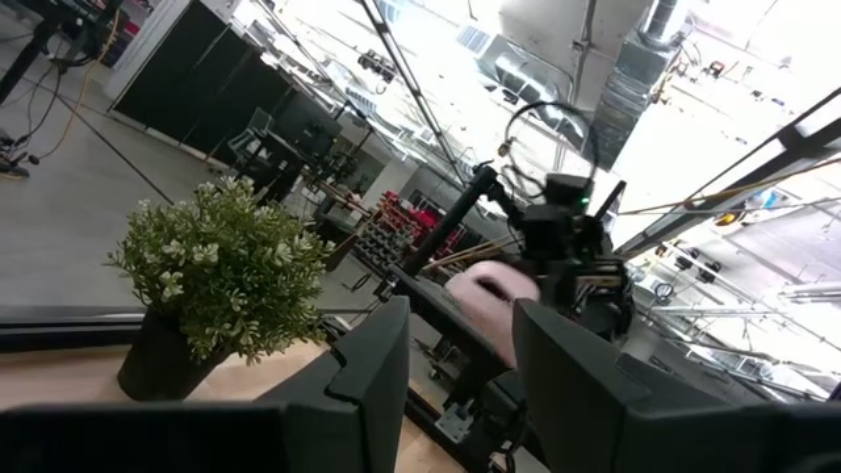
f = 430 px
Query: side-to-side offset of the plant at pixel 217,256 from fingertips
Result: Best guess: 7.2 inches left.
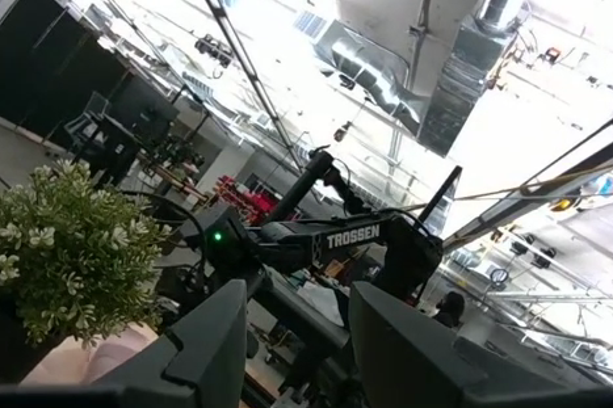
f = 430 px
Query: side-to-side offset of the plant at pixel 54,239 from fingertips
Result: Best guess: 7.2 inches left.
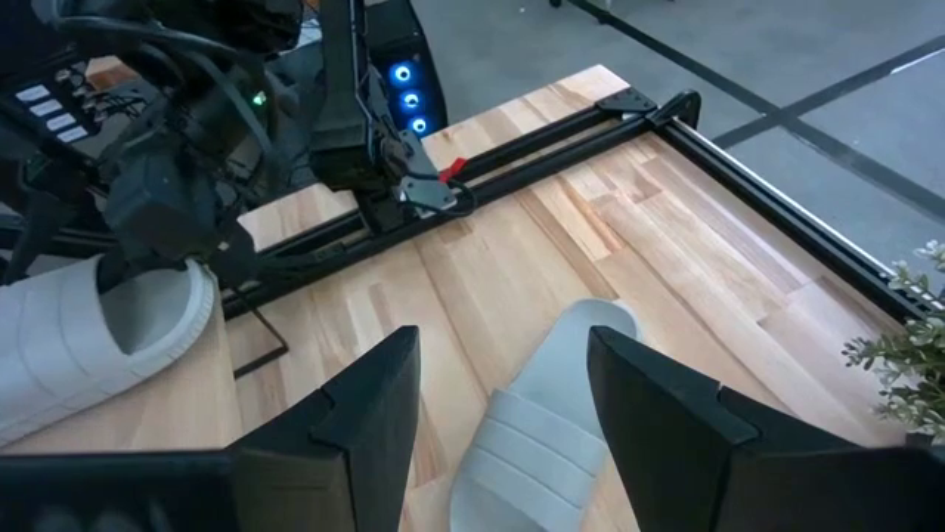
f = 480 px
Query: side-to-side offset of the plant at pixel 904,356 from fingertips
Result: Best guess: 10.0 inches right.
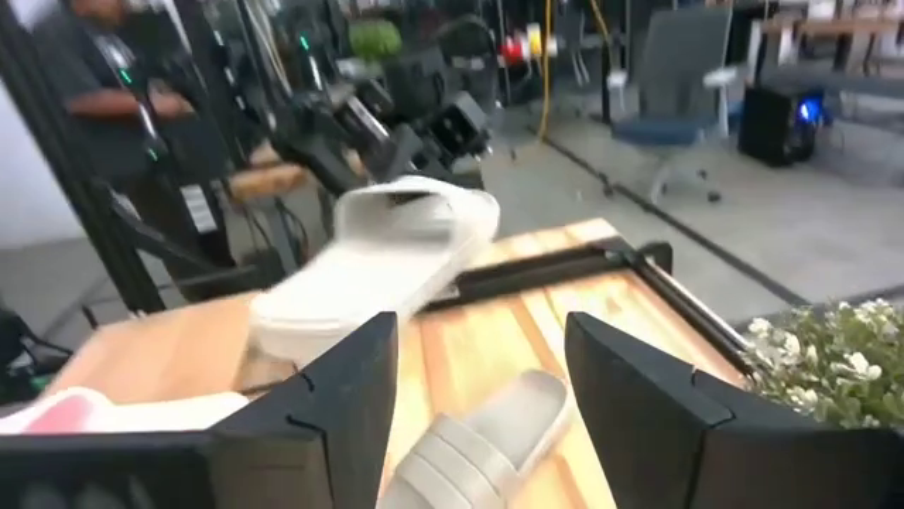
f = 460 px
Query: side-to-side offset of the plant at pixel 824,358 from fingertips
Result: Best guess: 8.4 inches right.
